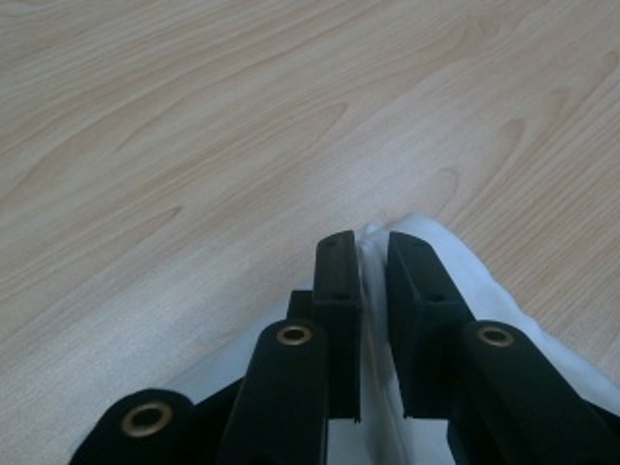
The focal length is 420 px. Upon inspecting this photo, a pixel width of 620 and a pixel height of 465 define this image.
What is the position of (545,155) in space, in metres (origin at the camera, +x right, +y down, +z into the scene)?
(0.118, -0.038, 0.204)

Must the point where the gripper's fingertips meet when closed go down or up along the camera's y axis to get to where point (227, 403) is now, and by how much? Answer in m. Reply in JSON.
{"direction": "down", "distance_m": 0.019}

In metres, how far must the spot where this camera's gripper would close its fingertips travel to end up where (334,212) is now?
0.082

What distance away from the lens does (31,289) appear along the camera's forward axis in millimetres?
179

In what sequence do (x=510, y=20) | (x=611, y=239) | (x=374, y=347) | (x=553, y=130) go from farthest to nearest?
(x=510, y=20) → (x=553, y=130) → (x=611, y=239) → (x=374, y=347)

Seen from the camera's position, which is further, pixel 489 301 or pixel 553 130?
pixel 553 130

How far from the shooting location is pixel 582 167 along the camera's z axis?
20.1cm

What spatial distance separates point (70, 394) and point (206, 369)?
0.052 m

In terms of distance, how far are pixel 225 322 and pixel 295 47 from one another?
15.6 cm

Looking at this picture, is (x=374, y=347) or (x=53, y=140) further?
(x=53, y=140)

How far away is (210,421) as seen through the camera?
0.202ft

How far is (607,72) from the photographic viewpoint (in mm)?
226

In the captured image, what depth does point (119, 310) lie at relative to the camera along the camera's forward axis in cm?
17.5

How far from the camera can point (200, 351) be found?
16.8 centimetres

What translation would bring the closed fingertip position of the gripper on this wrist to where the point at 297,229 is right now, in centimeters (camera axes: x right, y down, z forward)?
(-2.0, -0.9, 7.6)

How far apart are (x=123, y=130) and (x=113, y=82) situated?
3.4 cm

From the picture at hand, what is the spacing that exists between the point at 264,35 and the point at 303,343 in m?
0.217

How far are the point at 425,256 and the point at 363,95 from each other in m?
0.152

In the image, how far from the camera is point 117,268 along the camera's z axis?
18.3cm

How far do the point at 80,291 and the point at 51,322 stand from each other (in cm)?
1.6

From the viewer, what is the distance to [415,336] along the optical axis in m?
0.074

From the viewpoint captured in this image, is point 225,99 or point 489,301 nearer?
point 489,301

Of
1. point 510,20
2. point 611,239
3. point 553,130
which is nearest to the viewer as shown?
point 611,239

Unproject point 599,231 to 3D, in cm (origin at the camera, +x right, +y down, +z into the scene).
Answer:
(13.3, 0.0, 18.6)

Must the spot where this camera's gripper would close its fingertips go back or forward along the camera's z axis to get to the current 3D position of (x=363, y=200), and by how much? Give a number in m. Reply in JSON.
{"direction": "forward", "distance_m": 0.082}

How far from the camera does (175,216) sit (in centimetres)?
19.3

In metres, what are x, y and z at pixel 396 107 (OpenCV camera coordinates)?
(0.045, -0.065, 0.218)
